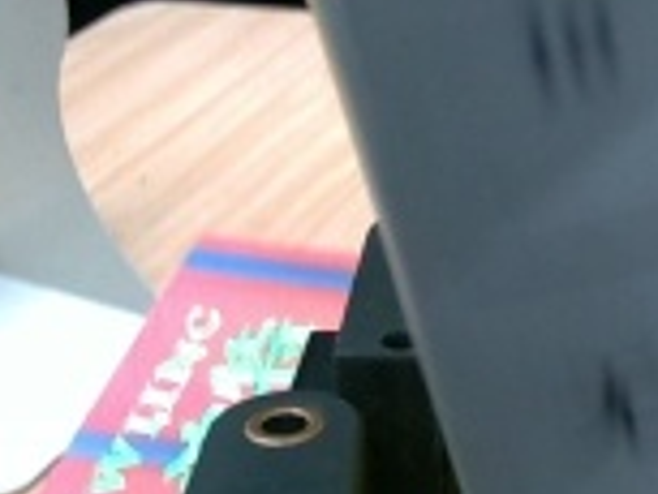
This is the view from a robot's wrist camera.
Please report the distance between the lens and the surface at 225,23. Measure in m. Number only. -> 0.591
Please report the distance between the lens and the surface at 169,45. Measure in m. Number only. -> 0.574
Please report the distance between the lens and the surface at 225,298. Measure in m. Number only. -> 0.251
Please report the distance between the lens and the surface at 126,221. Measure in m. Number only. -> 0.417
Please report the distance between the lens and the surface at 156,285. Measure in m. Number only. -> 0.374
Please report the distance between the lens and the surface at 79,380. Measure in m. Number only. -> 0.333
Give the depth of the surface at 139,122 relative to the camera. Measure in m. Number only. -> 0.497
